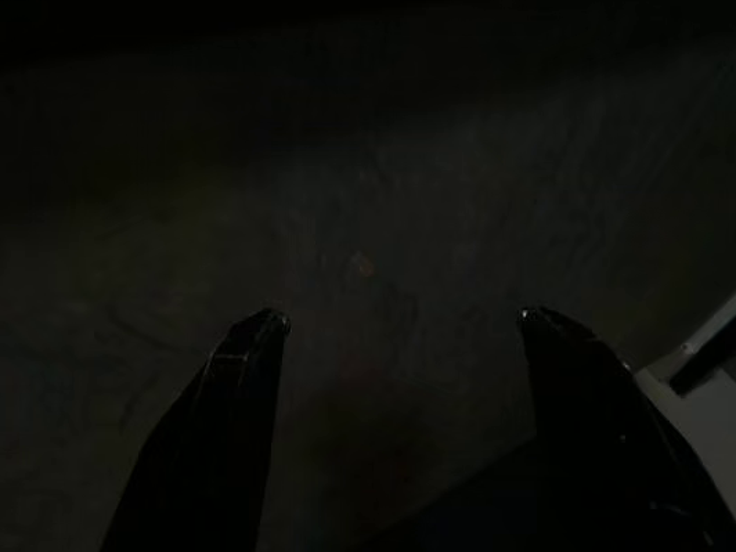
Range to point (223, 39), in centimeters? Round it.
Around 14 centimeters.

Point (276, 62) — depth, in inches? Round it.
Somewhere near 6 inches.

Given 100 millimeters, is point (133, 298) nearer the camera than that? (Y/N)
N

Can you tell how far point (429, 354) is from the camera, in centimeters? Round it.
Approximately 36 centimeters.

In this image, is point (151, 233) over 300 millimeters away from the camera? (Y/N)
N

